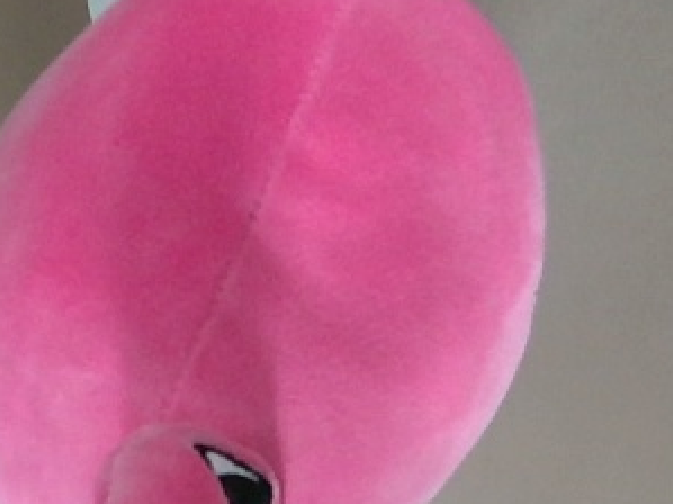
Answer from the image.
Quick sanity check: the point at <345, 424> more than 200 mm out from the camera? (yes/no)
No.
Is the point at <593, 370> at a shallower depth than the point at <14, 246>? (yes/no)
No.
At what distance from the camera does the point at <559, 453> appear?
Approx. 735 mm.
Which is nearer to the camera, would you say: the point at <566, 352> or the point at <151, 59>?
The point at <151, 59>.
Distance of the point at <284, 448> from the lens?
Approx. 153 mm.
How far does the point at <559, 453> sit from the point at <151, 59>?
Approx. 638 mm.
